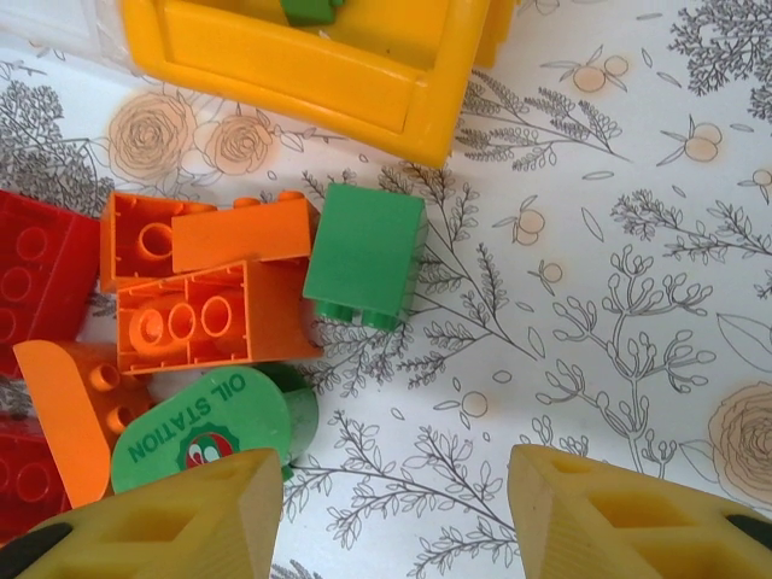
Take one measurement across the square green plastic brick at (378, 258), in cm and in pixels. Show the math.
True size ≈ 3.3 cm
Edges: (314, 243), (416, 267)
Apparent size = √((416 - 314)² + (267 - 243)²) = 105 px
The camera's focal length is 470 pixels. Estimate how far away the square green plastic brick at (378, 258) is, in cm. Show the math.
Depth = focal length × true size / apparent size = 470 × 3.3 / 105 = 14.8 cm
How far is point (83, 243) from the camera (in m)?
0.178
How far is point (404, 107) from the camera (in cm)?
14.5
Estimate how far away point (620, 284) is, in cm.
16.7
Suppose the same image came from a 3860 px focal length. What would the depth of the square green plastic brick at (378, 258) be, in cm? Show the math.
Depth = focal length × true size / apparent size = 3860 × 3.3 / 105 = 121.3 cm
